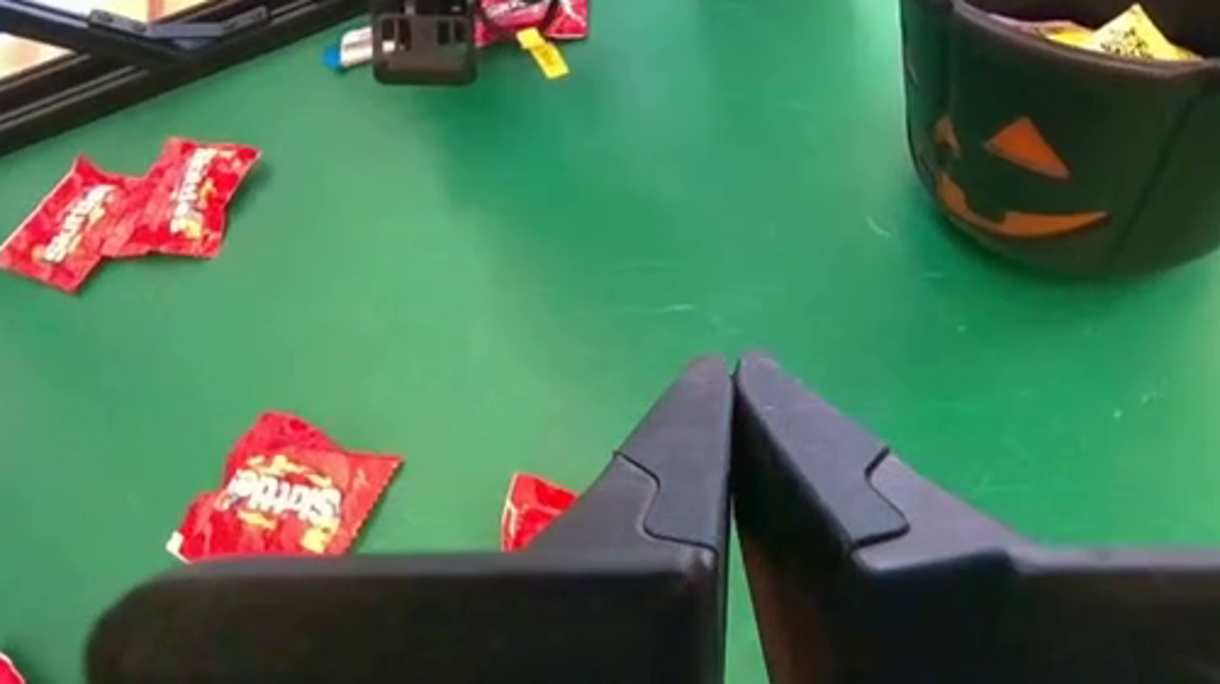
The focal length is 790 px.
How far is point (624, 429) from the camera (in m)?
0.338
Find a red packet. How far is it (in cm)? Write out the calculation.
Location: (52, 249)
Edge pixels: (31, 275), (120, 175)
Apparent size = √((120 - 31)² + (275 - 175)²) = 134 px
Real size ≈ 7.5 cm
Distance = focal length × real size / apparent size = 790 × 7.5 / 134 = 44.2 cm
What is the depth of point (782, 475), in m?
0.075
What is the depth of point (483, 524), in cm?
32.2
